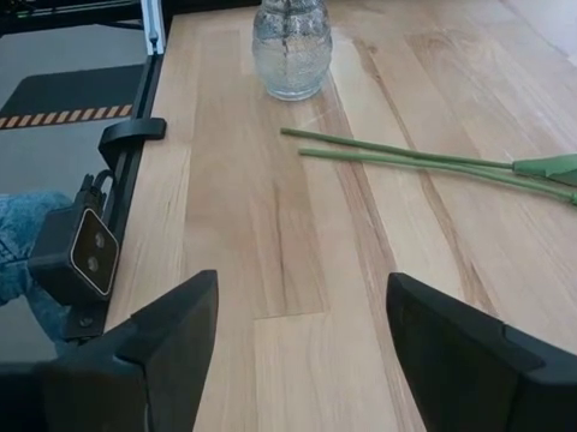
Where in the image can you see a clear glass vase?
(291, 48)

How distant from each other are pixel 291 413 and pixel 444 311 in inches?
5.73

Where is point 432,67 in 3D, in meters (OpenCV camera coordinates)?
(0.146, -0.151, 0.404)

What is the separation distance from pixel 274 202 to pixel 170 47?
0.962ft

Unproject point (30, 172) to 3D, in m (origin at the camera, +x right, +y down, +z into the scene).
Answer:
(-1.099, -0.187, 1.592)

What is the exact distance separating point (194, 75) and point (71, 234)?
264 mm

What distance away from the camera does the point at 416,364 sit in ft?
0.29

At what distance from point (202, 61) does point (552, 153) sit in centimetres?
35.2

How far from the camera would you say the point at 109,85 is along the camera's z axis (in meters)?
2.01

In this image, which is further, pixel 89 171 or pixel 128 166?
pixel 89 171

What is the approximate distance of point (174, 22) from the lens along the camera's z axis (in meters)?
0.51

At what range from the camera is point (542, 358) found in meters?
0.06

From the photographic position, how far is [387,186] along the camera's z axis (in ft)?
0.98

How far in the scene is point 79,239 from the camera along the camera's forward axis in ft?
0.71

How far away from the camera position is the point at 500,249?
0.26 metres

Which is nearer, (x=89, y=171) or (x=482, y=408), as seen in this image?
(x=482, y=408)

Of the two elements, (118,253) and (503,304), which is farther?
(118,253)

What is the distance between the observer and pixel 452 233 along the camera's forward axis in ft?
0.88
